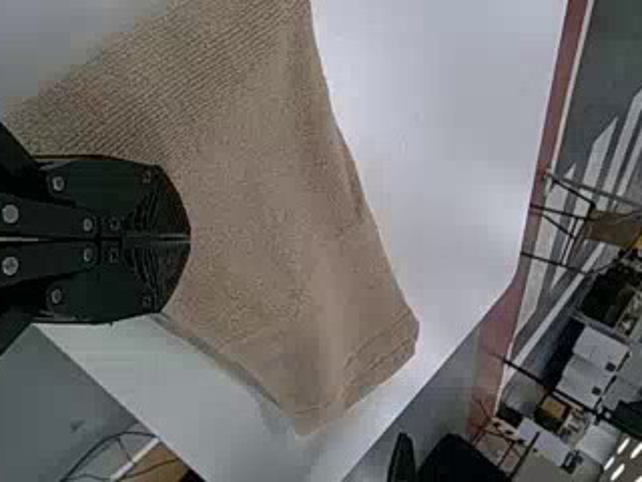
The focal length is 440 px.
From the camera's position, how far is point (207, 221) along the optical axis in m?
0.254

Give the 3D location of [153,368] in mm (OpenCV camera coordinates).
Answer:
(-109, 83, 287)

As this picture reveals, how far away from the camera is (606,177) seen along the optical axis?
4.838 m

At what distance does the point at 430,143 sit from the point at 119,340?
0.309 m

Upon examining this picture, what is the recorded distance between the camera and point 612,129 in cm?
418.5

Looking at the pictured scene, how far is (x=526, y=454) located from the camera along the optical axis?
5.320 meters

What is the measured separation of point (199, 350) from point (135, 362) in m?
0.048

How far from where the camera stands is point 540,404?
7.369 metres

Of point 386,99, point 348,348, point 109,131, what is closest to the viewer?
point 109,131

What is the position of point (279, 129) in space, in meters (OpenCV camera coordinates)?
(-0.024, -0.067, 0.261)

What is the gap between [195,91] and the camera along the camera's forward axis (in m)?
0.217

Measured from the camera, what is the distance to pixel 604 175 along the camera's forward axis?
15.629ft

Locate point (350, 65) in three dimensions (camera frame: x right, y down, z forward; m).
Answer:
(0.020, -0.120, 0.295)

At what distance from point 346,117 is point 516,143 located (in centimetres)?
34.0

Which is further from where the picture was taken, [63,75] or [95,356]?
[95,356]

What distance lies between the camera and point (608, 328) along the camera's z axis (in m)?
7.635

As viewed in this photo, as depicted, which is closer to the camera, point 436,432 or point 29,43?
point 29,43

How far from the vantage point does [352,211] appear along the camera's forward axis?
1.092ft

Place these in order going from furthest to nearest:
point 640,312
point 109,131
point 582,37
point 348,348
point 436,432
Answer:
point 640,312, point 436,432, point 582,37, point 348,348, point 109,131

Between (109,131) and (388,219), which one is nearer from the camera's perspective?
(109,131)

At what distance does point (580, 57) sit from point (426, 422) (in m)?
3.225

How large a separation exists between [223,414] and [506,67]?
0.437m

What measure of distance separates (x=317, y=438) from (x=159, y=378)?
0.908 feet
